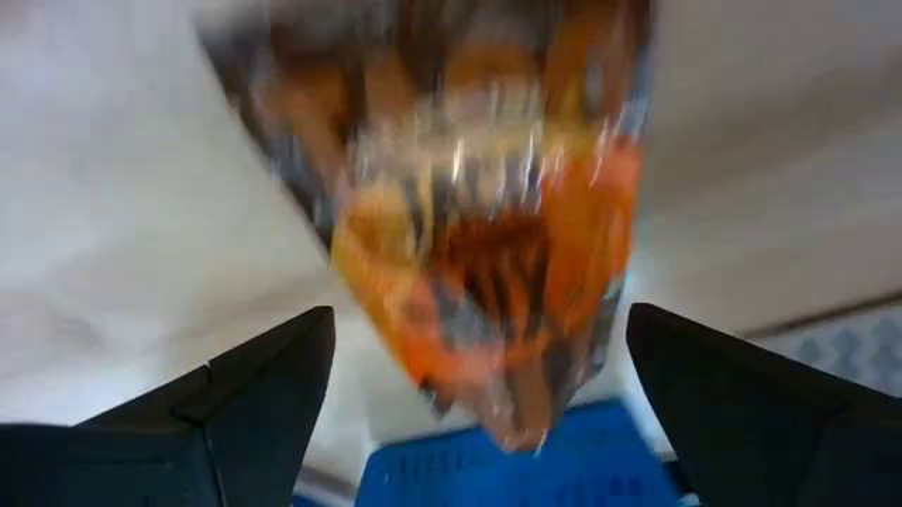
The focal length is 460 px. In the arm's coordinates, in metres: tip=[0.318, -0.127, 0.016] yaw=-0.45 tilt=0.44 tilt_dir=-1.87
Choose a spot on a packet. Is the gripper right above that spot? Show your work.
Packet: pixel (479, 241)
Spot straight below the gripper: (492, 324)
Gap right in the picture ≈ -0.003 m
Gap up in the picture ≈ 0.020 m
Picture right, in the arm's axes = (cos(yaw), sin(yaw)) = (cos(-0.45), sin(-0.45)) = (0.900, -0.435)
Picture up, in the arm's axes = (-sin(yaw), cos(yaw)) = (0.435, 0.900)
Move = gap right × picture right + gap up × picture up = -0.003 × (0.900, -0.435) + 0.020 × (0.435, 0.900) = (0.006, 0.019) m
Target = tip + move = (0.318, -0.127) + (0.006, 0.019) = (0.324, -0.108) m
Length of the move = √(0.006² + 0.019²) = 0.01992 m
Lined up (within 0.02 m)? 0.01992 < 0.02, so yes
